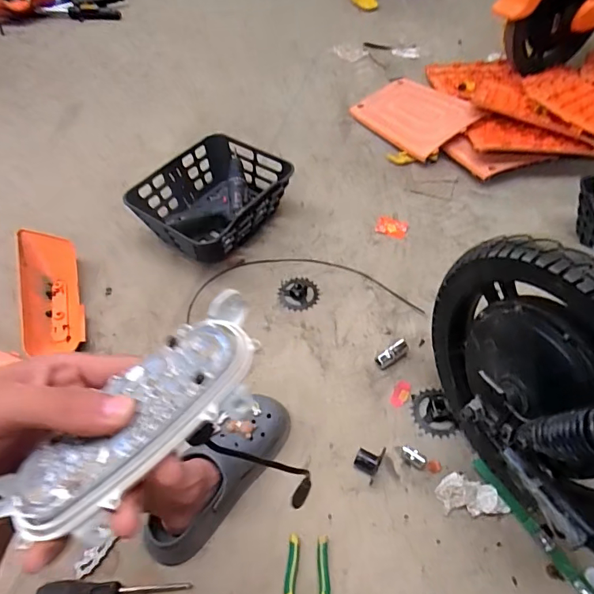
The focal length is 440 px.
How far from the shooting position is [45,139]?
1391mm

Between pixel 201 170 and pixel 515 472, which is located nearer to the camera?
pixel 515 472

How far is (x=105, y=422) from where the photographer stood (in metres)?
0.195

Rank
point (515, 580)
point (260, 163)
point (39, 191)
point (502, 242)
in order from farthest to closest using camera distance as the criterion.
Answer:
point (39, 191) → point (260, 163) → point (515, 580) → point (502, 242)

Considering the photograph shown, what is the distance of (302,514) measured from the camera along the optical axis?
0.658 meters

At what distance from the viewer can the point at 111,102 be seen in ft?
4.756

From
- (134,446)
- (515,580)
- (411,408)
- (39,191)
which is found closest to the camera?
(134,446)

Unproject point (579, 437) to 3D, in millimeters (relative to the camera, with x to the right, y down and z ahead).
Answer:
(257, 127, 396)

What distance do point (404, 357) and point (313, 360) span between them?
0.562ft

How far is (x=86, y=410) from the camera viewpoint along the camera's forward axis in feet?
0.640

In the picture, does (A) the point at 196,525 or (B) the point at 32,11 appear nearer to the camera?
(A) the point at 196,525

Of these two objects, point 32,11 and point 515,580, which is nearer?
point 515,580

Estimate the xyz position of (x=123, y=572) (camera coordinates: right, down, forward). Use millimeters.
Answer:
(-244, 388, 617)

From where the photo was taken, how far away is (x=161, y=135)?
132.8 cm

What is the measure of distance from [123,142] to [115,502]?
1.368 meters

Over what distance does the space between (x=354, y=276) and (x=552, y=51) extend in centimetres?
113.6

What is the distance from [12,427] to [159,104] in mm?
1427

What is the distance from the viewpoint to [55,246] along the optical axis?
95.4cm

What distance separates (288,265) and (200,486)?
0.512 meters

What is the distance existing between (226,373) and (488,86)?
140.0 cm

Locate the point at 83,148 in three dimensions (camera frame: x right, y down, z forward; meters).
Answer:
(-0.653, -0.456, 1.333)

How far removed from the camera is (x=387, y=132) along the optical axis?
1.246 metres

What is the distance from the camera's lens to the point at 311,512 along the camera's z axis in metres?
0.661
